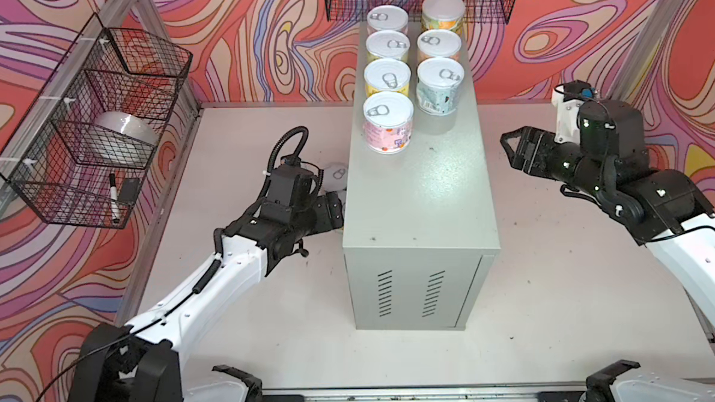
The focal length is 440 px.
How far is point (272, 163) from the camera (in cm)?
66.5
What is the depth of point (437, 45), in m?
0.76
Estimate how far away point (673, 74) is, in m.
1.05
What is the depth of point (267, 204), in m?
0.66
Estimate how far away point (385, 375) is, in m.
0.80
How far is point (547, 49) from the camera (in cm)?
116.6
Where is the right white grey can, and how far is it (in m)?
(389, 116), 0.653 m
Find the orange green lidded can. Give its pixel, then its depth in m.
(446, 11), 0.783 m
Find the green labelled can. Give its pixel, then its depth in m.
(384, 44), 0.761 m
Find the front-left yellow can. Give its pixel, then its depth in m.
(380, 74), 0.706 m
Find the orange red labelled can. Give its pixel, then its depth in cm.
(434, 42), 76.2 cm
